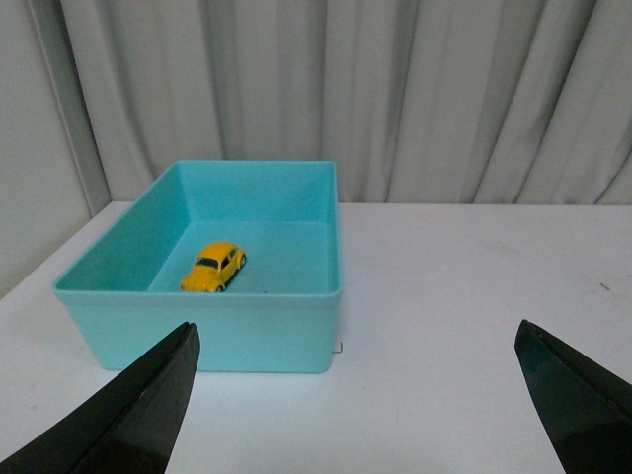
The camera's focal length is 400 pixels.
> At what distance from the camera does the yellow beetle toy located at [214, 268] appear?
18.1in
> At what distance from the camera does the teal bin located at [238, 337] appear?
13.9in
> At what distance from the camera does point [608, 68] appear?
21.6in
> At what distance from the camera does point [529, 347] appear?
3.8in
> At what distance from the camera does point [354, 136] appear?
24.1in
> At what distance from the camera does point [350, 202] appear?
27.4in
